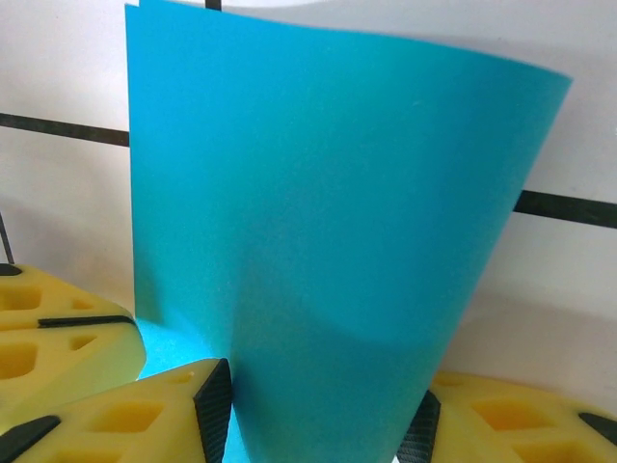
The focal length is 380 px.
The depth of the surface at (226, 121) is 7 centimetres.
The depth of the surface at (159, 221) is 9 centimetres.
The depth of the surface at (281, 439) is 9 centimetres.
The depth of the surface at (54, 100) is 9 centimetres.
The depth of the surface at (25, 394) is 8 centimetres.
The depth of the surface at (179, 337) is 10 centimetres.
